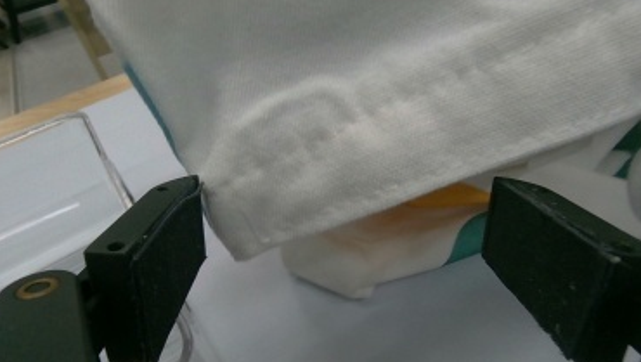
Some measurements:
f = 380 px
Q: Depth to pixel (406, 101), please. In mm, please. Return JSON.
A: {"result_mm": 99}
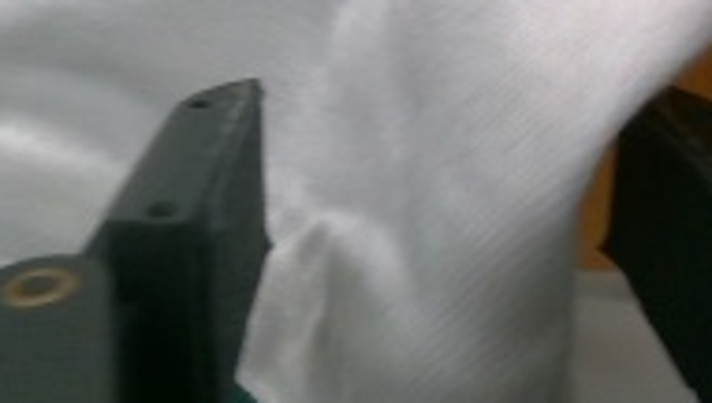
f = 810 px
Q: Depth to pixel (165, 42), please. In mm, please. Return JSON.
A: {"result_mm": 164}
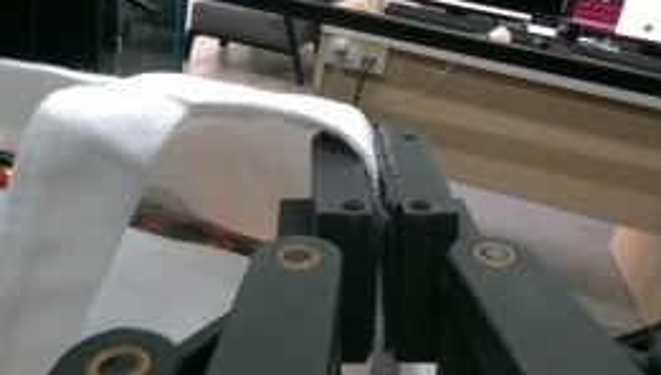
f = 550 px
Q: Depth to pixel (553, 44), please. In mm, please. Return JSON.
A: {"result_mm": 1587}
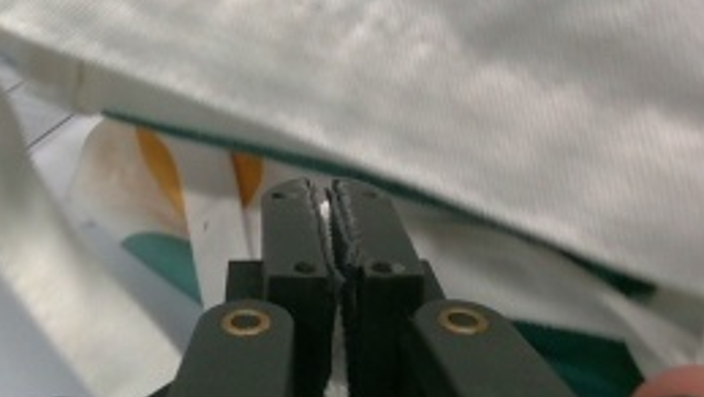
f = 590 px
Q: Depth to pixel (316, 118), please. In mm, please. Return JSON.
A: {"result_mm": 122}
